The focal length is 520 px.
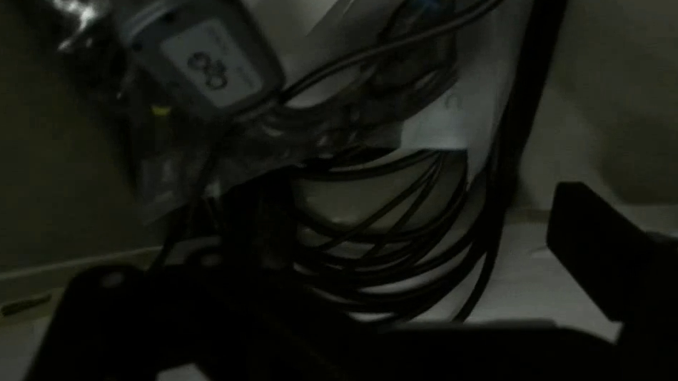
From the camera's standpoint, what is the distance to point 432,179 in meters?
0.31

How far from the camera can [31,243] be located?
146mm

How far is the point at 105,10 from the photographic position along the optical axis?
0.14 metres

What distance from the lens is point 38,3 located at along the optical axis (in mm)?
138

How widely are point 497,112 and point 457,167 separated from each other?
0.145ft

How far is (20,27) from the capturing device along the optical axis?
0.486ft

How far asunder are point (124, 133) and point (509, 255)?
0.755 ft

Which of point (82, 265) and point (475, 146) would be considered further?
point (475, 146)

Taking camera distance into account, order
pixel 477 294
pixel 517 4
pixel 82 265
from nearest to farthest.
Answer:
pixel 82 265
pixel 517 4
pixel 477 294

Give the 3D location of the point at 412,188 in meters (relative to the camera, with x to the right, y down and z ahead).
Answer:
(0.043, -0.002, 0.308)

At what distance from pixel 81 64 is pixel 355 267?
0.693 ft

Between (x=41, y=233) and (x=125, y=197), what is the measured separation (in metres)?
0.06

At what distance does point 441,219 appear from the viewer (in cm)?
31.6

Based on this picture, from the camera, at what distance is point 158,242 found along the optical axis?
0.23 m

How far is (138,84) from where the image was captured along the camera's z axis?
0.583 feet

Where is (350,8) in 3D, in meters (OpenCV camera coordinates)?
(0.004, -0.066, 0.187)

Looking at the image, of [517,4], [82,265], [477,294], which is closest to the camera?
[82,265]

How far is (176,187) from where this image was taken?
0.22m

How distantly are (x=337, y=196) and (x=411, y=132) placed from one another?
0.06 meters

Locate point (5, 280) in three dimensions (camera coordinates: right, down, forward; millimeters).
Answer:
(-89, 24, 137)

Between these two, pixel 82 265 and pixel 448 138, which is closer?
pixel 82 265

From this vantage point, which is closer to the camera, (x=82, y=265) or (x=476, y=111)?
(x=82, y=265)

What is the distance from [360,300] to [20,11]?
0.25 meters
